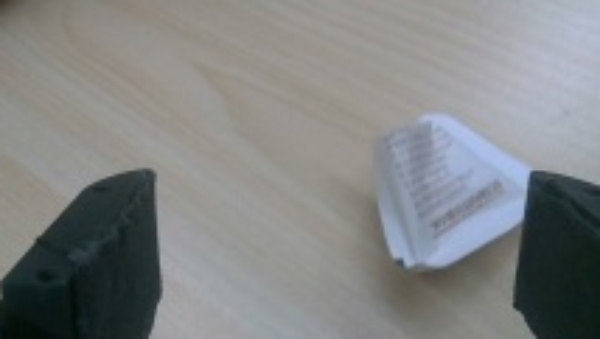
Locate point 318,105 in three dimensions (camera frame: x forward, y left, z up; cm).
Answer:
(21.0, -0.6, 2.2)

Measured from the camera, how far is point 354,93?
0.703 feet

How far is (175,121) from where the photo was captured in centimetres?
20.2

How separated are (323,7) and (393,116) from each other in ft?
0.21

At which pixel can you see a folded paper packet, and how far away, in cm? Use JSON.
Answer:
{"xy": [444, 194], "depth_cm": 17.1}

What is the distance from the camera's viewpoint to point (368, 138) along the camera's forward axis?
0.20 m

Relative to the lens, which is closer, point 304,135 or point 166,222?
point 166,222

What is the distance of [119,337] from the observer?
0.259 feet

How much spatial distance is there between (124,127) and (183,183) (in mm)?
32

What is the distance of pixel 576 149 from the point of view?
0.662ft

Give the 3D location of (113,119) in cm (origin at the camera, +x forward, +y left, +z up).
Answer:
(20.2, 6.2, 1.7)

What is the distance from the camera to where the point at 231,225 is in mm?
176

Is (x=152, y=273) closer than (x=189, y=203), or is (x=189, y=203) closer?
(x=152, y=273)

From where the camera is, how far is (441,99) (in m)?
0.21

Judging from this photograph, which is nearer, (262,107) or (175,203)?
(175,203)

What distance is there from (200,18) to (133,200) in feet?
0.54

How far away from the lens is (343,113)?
0.21 metres

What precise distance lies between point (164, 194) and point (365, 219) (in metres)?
0.06
